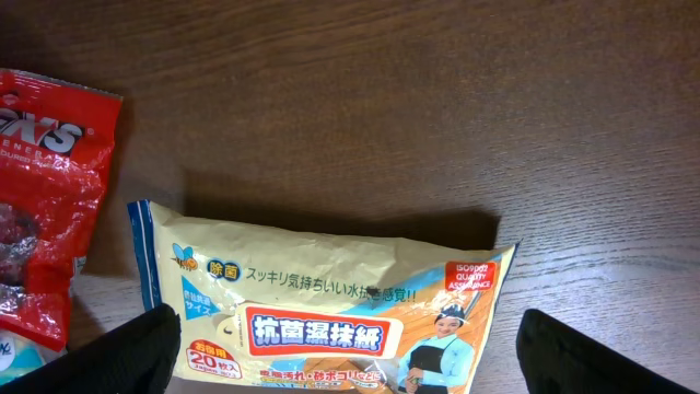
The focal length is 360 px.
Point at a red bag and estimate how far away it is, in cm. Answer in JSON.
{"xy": [57, 114], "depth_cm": 20.4}
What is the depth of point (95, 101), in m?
0.208
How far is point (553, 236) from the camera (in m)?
0.223
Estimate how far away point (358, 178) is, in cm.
21.9
